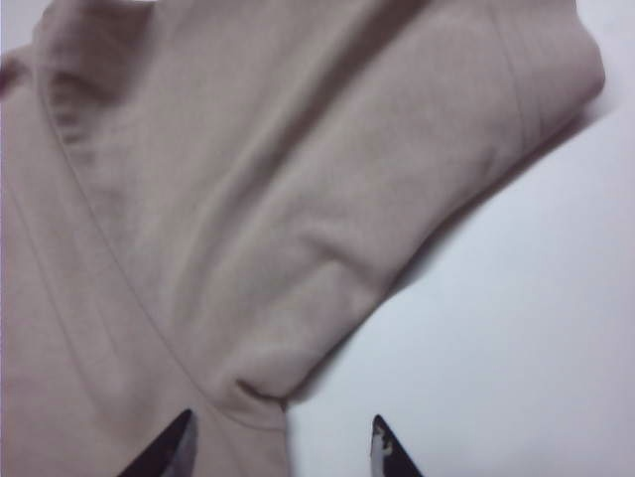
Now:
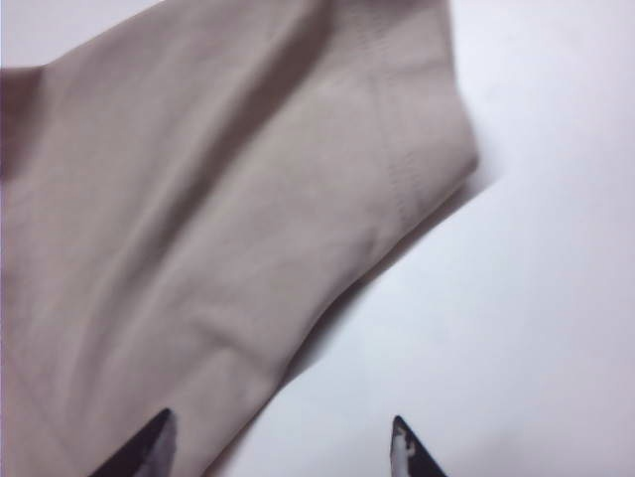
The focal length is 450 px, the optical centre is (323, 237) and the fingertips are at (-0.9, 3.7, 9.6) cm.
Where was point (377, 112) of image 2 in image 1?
[498, 39]
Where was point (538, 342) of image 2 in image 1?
out of view
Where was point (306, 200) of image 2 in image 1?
[422, 121]
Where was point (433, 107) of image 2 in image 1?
[557, 34]
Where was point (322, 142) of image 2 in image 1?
[441, 68]
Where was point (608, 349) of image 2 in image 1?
out of view
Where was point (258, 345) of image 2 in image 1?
[368, 257]
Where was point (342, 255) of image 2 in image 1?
[460, 173]
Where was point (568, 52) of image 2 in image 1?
out of view
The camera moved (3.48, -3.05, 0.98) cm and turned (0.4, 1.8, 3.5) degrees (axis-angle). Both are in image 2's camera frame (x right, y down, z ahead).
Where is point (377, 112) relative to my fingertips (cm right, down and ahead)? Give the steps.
Same point in image 1: (498, 39)
Lens distortion: small
With the camera's turn undone = (498, 39) rotated by (-0.4, -1.8, -3.5) degrees = (469, 35)
Shift in x = 469 - 377 = 92 px
Pixels from centre = 469 - 323 = 146 px
Depth = (focal length · move right - pixels from centre · move ahead) / shift = (450 · 3.48 - 146 · 0.98) / 92 = (1566 - 143.08) / 92 = 1422.92 / 92 = 15.5 cm
Right of the camera = (x - centre x) · depth / focal length = (377 - 323) · 15.5 / 450 = 1.9 cm
Down from the camera = (y - centre y) · depth / focal length = (112 - 237) · 15.5 / 450 = -4.3 cm
From the fingertips = (right, down, depth) - fingertips = (1.9, -4.3, 15.5) - (-0.9, 3.7, 9.6) = (2.8, -8.0, 5.9) cm
Would closing now pinch that exact spot? no
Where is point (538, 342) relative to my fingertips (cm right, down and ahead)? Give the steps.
Same point in image 1: out of view, so can't triangulate
Estimated depth ≈ 12.9 cm
Right of the camera = (x - centre x) · depth / focal length = (538 - 323) · 12.9 / 450 = 6.2 cm
Down from the camera = (y - centre y) · depth / focal length = (342 - 237) · 12.9 / 450 = 3.0 cm
From the fingertips = (right, down, depth) - fingertips = (6.2, 3.0, 12.9) - (-0.9, 3.7, 9.6) = (7.1, -0.7, 3.3) cm
Would closing now pinch that exact spot? no
